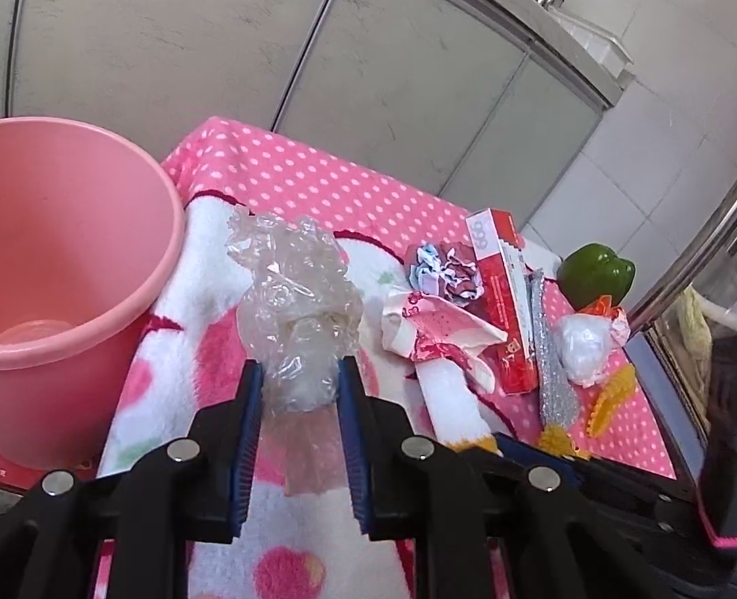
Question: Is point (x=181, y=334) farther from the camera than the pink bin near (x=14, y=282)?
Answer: nope

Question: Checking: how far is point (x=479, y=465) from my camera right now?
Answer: 8.3 cm.

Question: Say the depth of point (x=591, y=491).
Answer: 16.9 cm, roughly.

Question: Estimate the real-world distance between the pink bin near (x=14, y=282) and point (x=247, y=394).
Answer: roughly 36.2 cm

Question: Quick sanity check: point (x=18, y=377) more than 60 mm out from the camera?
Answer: yep

